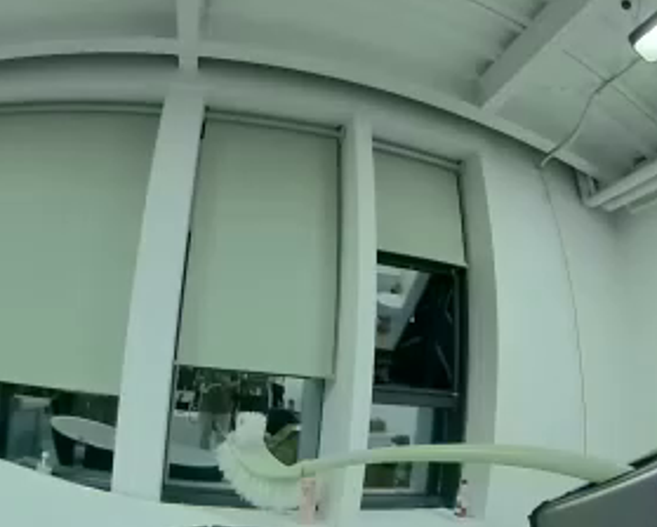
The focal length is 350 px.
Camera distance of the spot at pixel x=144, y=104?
6 feet
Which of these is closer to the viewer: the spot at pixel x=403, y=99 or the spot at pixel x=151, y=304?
the spot at pixel x=151, y=304
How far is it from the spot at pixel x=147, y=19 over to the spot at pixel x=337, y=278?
6 feet
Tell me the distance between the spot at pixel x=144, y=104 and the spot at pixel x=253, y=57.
2 feet
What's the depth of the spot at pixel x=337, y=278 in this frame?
6 feet
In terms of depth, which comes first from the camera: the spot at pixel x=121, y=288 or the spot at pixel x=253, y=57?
the spot at pixel x=121, y=288
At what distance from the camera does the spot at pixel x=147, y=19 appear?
5 feet
